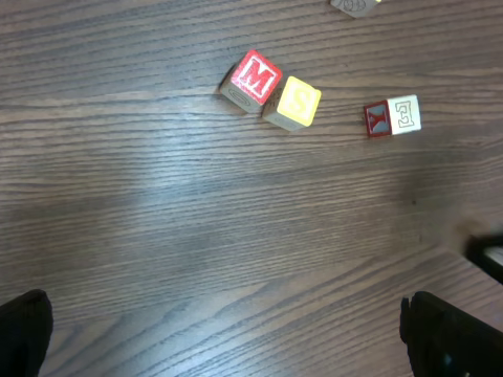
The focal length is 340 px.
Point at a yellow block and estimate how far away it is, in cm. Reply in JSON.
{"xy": [300, 98], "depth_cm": 25.4}
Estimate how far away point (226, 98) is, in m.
0.270
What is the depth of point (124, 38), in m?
0.248
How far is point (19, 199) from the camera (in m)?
0.233
